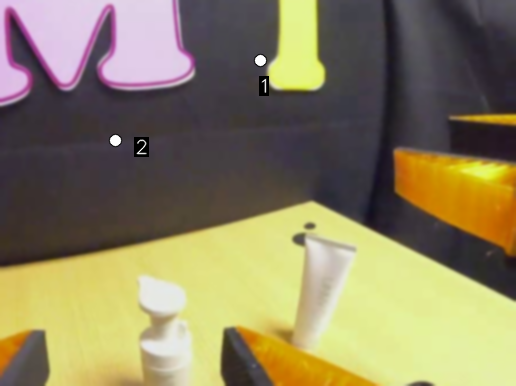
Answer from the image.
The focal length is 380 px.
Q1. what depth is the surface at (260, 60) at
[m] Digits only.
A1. 0.617

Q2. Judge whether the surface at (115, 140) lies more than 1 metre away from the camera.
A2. No

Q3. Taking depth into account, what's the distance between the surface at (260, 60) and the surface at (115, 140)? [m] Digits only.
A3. 0.297

